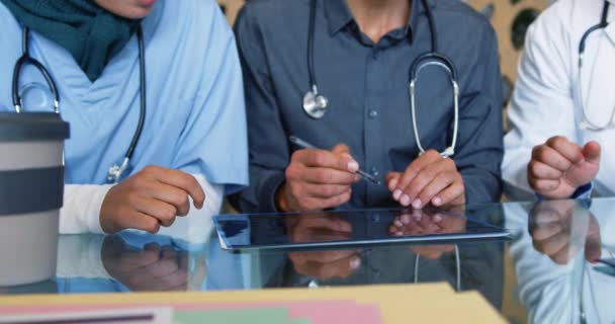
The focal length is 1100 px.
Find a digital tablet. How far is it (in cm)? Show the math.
Location: (349, 229)
Edge pixels: (217, 231), (507, 231)
Apparent size = 507 - 217 = 290 px
Physical size ~ 27.6 cm
Depth = focal length * physical size / apparent size = 1100 * 27.6 / 290 = 104.7 cm
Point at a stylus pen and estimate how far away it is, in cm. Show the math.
Location: (313, 147)
Edge pixels: (289, 137), (381, 183)
Apparent size = sqrt((381 - 289)**2 + (183 - 137)**2) = 103 px
Physical size ~ 12.4 cm
Depth = focal length * physical size / apparent size = 1100 * 12.4 / 103 = 132.4 cm
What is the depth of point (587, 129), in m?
1.446
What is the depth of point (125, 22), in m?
1.200
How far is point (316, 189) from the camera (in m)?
1.202
